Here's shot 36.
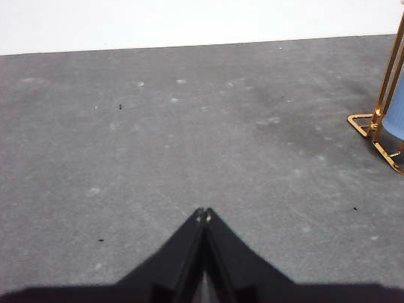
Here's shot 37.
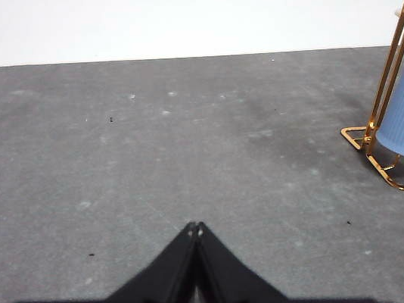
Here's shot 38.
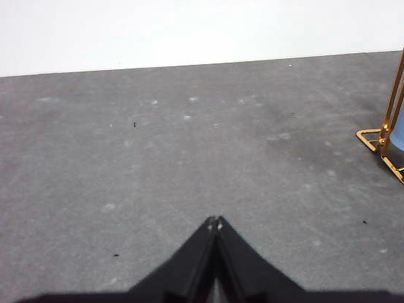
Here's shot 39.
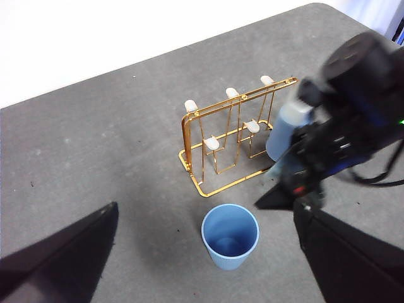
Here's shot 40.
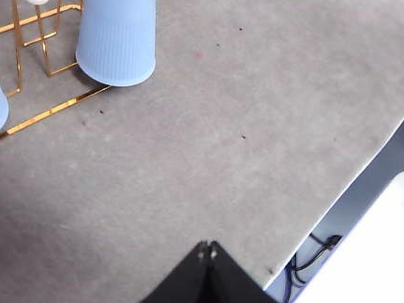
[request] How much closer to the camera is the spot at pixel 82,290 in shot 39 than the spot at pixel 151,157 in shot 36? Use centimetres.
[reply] 27.4 centimeters.
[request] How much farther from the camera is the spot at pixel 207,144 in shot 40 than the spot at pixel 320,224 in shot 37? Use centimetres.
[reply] 19.1 centimeters.
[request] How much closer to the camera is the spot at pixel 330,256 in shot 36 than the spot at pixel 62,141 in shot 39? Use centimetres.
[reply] 41.0 centimeters.
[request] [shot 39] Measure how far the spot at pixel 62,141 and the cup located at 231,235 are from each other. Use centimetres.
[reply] 44.9 centimeters.
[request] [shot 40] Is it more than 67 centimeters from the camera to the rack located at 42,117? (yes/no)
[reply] No.
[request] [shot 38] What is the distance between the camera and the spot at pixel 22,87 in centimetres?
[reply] 63.3 centimeters.
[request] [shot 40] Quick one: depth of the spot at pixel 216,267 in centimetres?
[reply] 10.9 centimeters.
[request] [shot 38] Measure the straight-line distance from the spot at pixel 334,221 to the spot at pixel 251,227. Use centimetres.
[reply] 7.7 centimeters.
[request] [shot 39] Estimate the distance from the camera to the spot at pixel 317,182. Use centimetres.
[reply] 36.1 centimeters.
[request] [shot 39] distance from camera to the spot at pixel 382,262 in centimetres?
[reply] 7.9 centimeters.
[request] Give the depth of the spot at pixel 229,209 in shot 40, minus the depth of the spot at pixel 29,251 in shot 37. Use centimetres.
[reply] 17.5 centimeters.
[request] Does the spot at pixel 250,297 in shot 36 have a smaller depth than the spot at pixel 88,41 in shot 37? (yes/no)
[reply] Yes.
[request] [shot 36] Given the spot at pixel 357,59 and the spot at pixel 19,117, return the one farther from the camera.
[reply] The spot at pixel 357,59.
